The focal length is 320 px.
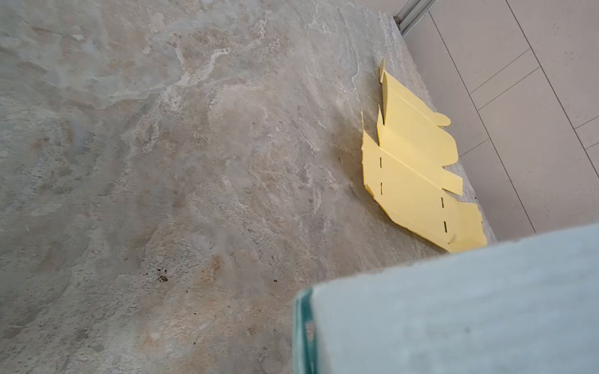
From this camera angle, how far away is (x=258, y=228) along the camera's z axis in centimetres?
32.0

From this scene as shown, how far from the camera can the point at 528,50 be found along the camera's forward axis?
60.7cm

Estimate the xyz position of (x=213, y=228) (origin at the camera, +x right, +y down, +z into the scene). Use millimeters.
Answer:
(-77, 37, 295)

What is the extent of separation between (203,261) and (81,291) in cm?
8.6

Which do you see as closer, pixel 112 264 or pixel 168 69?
pixel 112 264

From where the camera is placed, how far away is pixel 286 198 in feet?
1.17

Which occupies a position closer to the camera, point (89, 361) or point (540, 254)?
point (540, 254)

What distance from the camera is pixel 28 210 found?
0.755ft

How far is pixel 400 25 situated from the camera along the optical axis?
0.78 m

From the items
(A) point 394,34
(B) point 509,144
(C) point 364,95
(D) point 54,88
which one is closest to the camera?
(D) point 54,88

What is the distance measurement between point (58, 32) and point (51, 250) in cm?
18.1

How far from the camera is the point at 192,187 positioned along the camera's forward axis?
30.3 centimetres

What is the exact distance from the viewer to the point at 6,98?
25.7cm

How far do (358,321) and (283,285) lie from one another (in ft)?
0.85

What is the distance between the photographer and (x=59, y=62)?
291 mm

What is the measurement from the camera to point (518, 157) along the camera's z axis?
2.045 feet

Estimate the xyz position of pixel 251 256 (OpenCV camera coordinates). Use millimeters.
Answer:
(-44, 64, 301)

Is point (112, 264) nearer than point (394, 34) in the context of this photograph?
Yes

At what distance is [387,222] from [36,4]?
0.41m

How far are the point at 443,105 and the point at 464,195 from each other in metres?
0.24

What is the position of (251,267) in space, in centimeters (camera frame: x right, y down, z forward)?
(-4.5, 7.2, 29.6)

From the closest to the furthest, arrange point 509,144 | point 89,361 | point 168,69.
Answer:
point 89,361 → point 168,69 → point 509,144

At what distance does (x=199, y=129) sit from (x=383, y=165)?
27.0 cm
